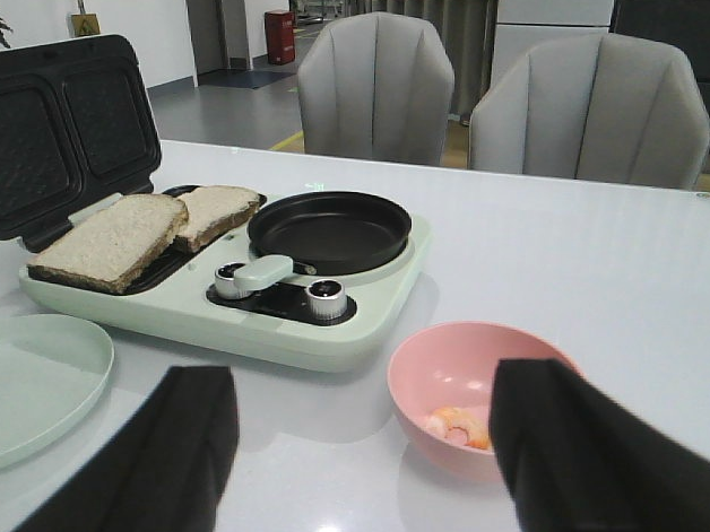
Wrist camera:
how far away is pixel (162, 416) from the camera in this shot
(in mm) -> 88 mm
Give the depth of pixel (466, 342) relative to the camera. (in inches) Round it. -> 17 in
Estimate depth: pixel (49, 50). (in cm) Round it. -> 55 cm
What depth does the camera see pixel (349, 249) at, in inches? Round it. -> 22 in
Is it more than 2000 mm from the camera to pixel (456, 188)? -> no
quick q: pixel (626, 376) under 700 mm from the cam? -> yes
